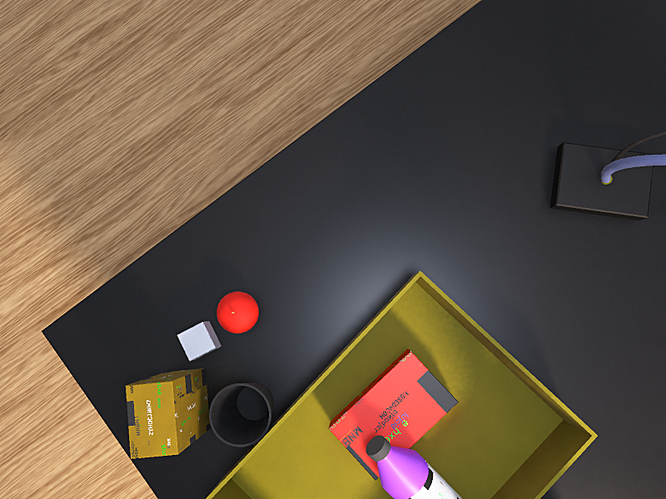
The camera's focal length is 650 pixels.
- How far does pixel <199, 444> lie from the point of view of this shot, in centimeters? Just the number.
= 95.4
- Tell me the distance from the viewpoint to the bottle @ <407, 472>. [centimeters] Just the number.
= 82.3
- need distance the bottle @ <407, 472> to the cube @ <199, 340>
[centimeters] Just the number.
= 33.7
- Pixel <56, 476> closer than 300 cm to the lens?
= yes
